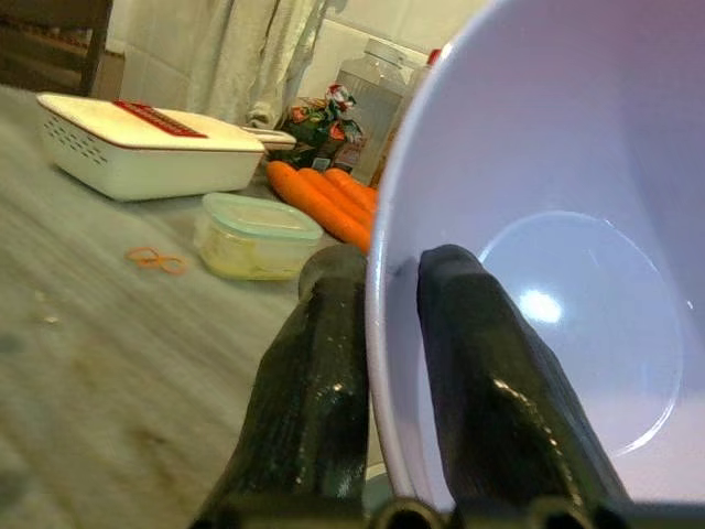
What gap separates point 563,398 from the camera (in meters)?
0.060

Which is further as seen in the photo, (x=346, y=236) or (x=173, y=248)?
(x=346, y=236)

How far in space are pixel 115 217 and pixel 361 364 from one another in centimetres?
34.4

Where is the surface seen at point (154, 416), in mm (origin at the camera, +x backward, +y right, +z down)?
(-197, -86, 69)

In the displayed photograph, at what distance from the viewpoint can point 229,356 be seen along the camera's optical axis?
0.833ft

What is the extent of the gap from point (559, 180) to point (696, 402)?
0.072m

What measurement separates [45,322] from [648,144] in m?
0.262

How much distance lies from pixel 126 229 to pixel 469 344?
0.337 metres

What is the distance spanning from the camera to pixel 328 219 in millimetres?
511

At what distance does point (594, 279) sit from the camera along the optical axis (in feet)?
0.408

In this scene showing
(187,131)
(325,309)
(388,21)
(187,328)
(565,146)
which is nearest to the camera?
(325,309)

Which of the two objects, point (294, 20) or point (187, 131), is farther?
point (294, 20)

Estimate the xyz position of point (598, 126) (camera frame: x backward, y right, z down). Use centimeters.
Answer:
(-11.8, 6.6, -3.5)

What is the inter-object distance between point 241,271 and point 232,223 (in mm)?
37

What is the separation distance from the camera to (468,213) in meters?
0.108

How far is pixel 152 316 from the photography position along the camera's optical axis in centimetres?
25.9

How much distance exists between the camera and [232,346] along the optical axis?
0.264m

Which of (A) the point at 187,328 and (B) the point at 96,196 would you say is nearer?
(A) the point at 187,328

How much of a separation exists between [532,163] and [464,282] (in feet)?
0.201

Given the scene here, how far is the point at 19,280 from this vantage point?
0.796 feet

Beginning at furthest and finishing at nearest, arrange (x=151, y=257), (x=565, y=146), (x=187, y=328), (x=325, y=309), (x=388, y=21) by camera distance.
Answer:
(x=388, y=21) > (x=151, y=257) > (x=187, y=328) > (x=565, y=146) > (x=325, y=309)

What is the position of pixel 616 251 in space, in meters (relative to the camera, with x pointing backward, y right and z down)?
(-0.127, 0.076, -0.002)

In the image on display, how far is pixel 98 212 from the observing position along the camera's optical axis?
34.8cm
